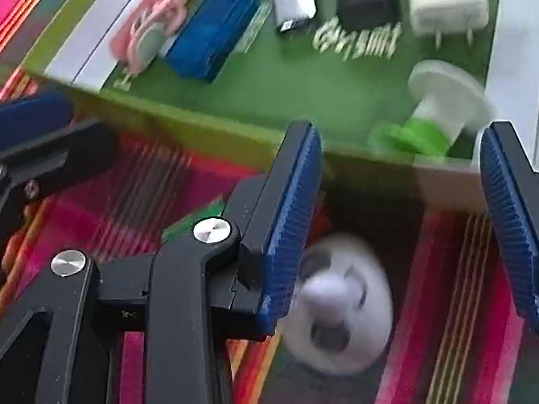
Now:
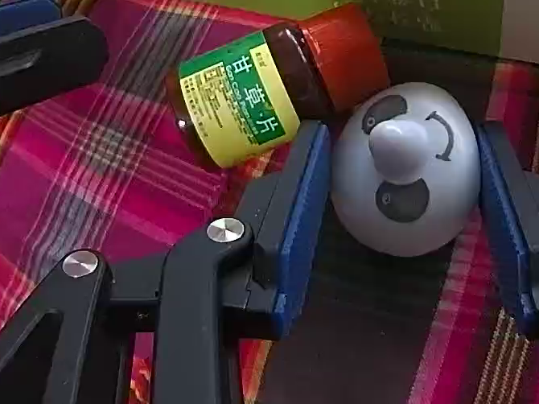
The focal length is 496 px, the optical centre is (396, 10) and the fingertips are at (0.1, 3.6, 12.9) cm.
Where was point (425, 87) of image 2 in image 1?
[353, 240]
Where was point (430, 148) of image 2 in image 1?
[347, 300]
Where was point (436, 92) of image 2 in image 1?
[360, 246]
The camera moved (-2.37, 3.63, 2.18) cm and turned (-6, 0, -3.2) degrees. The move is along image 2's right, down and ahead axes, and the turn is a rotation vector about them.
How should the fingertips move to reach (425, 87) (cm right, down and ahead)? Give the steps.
In image 1: (353, 240)
Lens distortion: too large to triangulate
Depth by eye ≈ 12.2 cm
Right of the camera = (x - centre x) * depth / focal length = (425 - 396) * 12.2 / 496 = 0.7 cm
Down from the camera = (y - centre y) * depth / focal length = (87 - 10) * 12.2 / 496 = 1.9 cm
Offset = (right, down, depth) - fingertips = (0.7, 1.9, 12.2) - (0.1, 3.6, 12.9) = (0.6, -1.7, -0.7) cm
Is that point where the fingertips would close? no
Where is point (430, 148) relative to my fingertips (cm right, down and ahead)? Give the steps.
In image 1: (347, 300)
Lens distortion: too large to triangulate
Depth by eye ≈ 10.6 cm
Right of the camera = (x - centre x) * depth / focal length = (430 - 396) * 10.6 / 496 = 0.7 cm
Down from the camera = (y - centre y) * depth / focal length = (148 - 10) * 10.6 / 496 = 2.9 cm
Offset = (right, down, depth) - fingertips = (0.7, 2.9, 10.6) - (0.1, 3.6, 12.9) = (0.6, -0.7, -2.3) cm
Is that point where the fingertips would close? maybe
